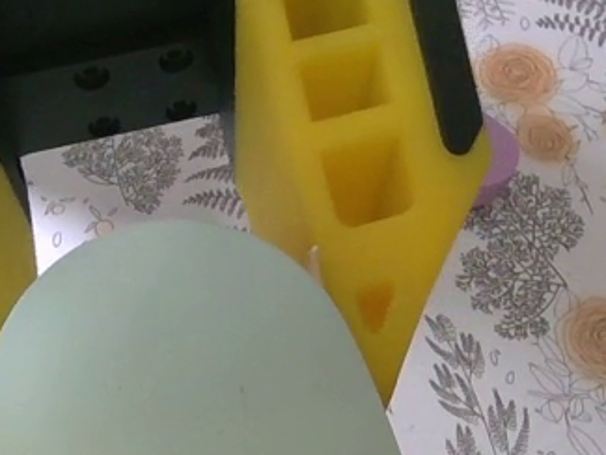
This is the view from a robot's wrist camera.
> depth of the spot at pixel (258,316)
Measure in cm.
7.2 cm
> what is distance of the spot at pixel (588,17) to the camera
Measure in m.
0.416 m
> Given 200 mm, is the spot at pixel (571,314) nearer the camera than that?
nope
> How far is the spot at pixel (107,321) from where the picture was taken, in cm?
7.1 cm
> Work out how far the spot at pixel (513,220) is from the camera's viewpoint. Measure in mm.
350 mm
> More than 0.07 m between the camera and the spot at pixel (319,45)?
yep
